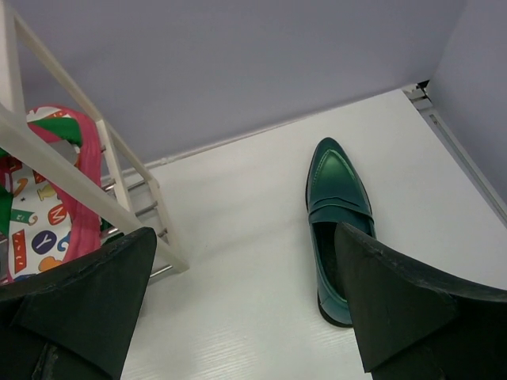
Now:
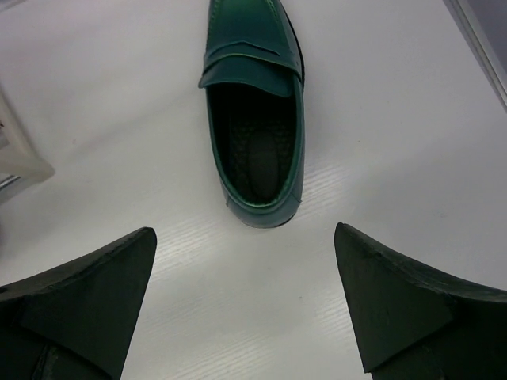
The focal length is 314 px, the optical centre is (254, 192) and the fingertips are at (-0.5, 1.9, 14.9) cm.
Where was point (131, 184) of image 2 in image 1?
[244, 282]
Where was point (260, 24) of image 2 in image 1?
[346, 186]
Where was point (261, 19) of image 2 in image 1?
[346, 183]
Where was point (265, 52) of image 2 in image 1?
[351, 204]
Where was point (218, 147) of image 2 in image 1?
[320, 258]
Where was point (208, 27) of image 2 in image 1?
[309, 183]
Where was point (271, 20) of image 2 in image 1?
[352, 184]
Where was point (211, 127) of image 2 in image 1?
[316, 247]
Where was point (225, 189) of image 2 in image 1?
[327, 289]
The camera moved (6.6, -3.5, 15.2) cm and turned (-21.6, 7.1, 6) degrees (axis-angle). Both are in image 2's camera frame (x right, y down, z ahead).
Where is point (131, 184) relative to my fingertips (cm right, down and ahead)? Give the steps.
Match in image 1: (244, 282)
Lens distortion: small
Corrected for the turn = (244, 282) rotated by (21.6, -7.1, -6) degrees = (208, 164)
Parallax in x = 208 − 131 = 77 px
Pixels from centre = 208 − 254 = -46 px
Depth = (focal length × move right − pixels from centre × move ahead) ÷ parallax = (314 × 6.6 − (-46) × 15.2) ÷ 77 = (2072.4 − (-699.2)) ÷ 77 = 2771.6 ÷ 77 = 36.0 cm
Right of the camera ≈ -14.2 cm
Down from the camera ≈ -0.8 cm
From the fingertips = (right, down, depth) − fingertips = (-14.2, -0.8, 36.0) − (-0.5, 1.9, 14.9) = (-13.7, -2.7, 21.1) cm
If I closed now, would that point be between the fingertips? no
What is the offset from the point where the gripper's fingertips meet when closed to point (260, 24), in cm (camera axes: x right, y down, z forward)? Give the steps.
Match in image 1: (346, 186)
Lens distortion: small
Corrected for the turn = (346, 186) rotated by (21.6, -7.1, -6) degrees = (303, 54)
Parallax in x = 303 − 260 = 43 px
Pixels from centre = 303 − 254 = 49 px
Depth = (focal length × move right − pixels from centre × move ahead) ÷ parallax = (314 × 6.6 − 49 × 15.2) ÷ 43 = (2072.4 − 744.8) ÷ 43 = 1327.6 ÷ 43 = 30.9 cm
Right of the camera ≈ 0.5 cm
Down from the camera ≈ -16.7 cm
From the fingertips = (right, down, depth) − fingertips = (0.5, -16.7, 30.9) − (-0.5, 1.9, 14.9) = (1.0, -18.6, 16.0) cm
If I closed now, would that point be between the fingertips? no
